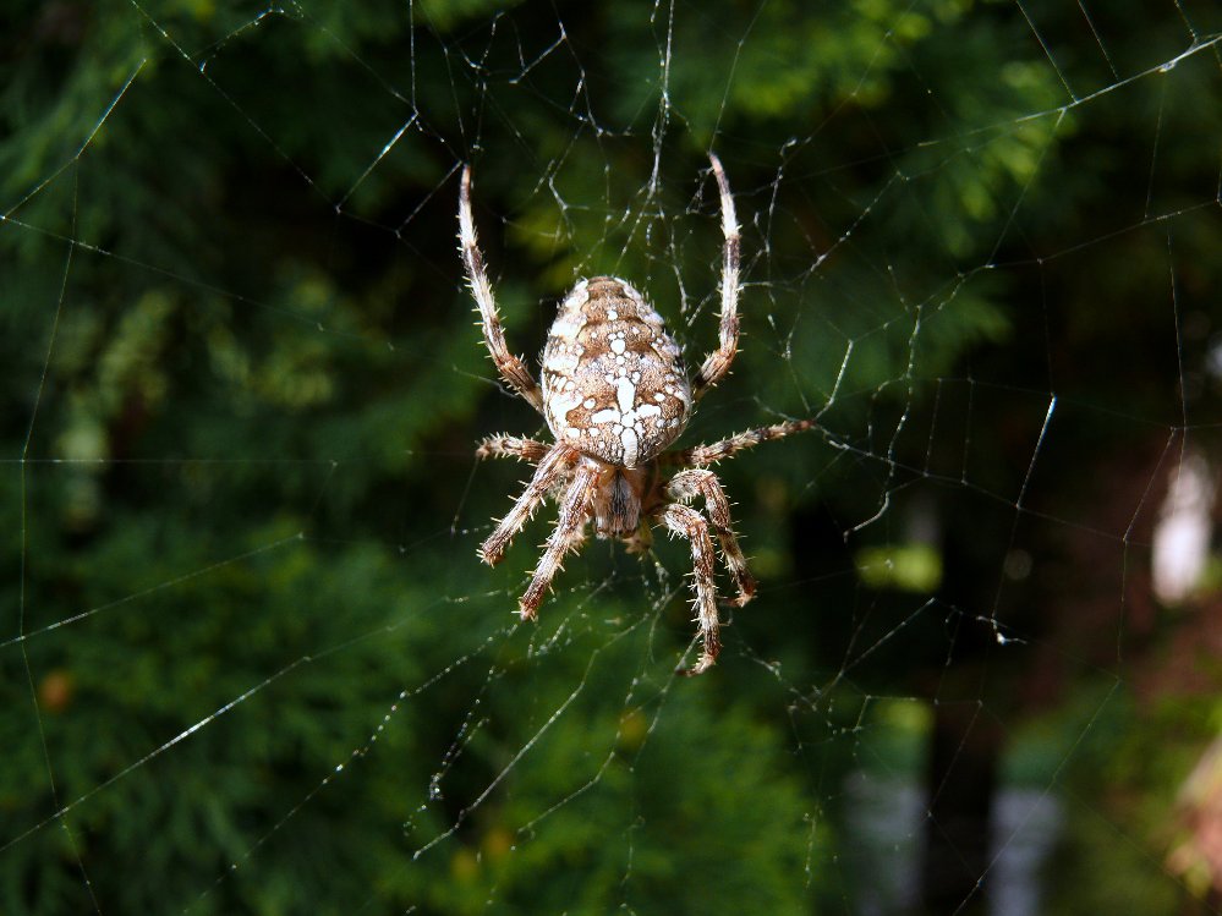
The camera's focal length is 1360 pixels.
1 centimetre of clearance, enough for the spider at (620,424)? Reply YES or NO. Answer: NO
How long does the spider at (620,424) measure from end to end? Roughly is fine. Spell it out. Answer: four centimetres
